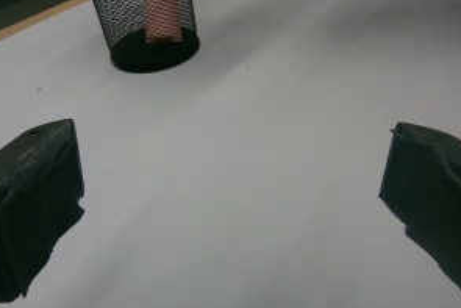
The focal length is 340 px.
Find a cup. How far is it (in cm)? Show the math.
Location: (135, 16)
Opposite edges: (100, 20), (193, 5)
Size in the image = √((193 - 100)² + (20 - 5)²) = 94 px
True size ≈ 7.7 cm
Depth = focal length × true size / size in the image = 340 × 7.7 / 94 = 27.9 cm
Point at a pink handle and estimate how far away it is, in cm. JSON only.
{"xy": [160, 2], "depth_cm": 27.4}
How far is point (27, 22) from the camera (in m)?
0.439
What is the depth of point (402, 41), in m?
0.276
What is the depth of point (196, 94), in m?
0.254
